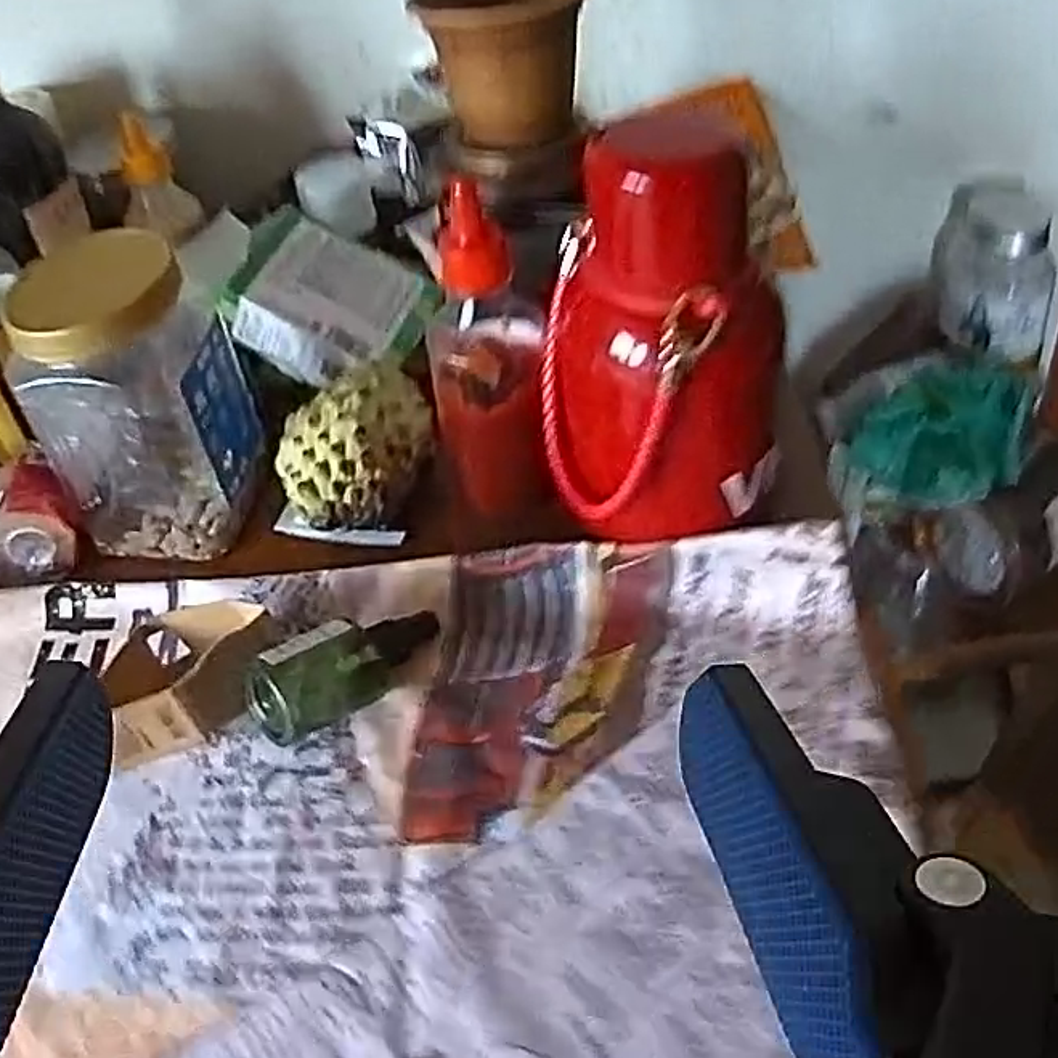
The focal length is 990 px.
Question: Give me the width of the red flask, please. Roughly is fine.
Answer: approx. 4 inches

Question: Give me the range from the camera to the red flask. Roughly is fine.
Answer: approx. 15 inches

